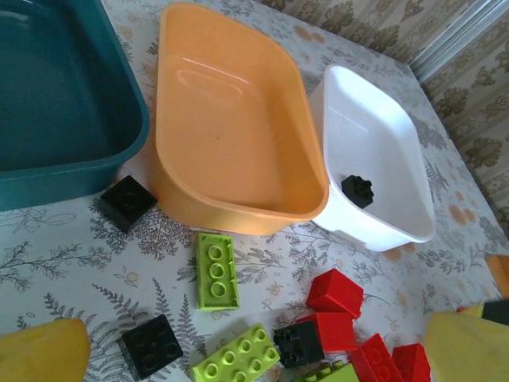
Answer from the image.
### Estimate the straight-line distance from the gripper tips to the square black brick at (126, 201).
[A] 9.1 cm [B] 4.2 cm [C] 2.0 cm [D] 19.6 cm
D

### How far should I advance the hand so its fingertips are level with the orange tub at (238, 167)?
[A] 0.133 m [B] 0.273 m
B

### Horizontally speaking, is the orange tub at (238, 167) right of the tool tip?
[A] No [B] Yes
A

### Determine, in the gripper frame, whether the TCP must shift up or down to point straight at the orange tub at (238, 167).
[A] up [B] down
B

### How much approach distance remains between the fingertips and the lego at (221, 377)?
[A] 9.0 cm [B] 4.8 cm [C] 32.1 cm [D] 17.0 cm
A

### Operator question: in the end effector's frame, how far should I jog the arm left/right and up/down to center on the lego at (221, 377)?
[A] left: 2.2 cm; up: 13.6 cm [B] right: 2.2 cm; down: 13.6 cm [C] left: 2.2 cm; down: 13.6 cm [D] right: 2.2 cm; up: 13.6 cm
C

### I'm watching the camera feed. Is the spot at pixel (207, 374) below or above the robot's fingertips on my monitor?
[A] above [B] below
B

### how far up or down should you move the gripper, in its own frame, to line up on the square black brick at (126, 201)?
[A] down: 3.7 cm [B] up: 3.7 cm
A

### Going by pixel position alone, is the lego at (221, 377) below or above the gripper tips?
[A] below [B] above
A

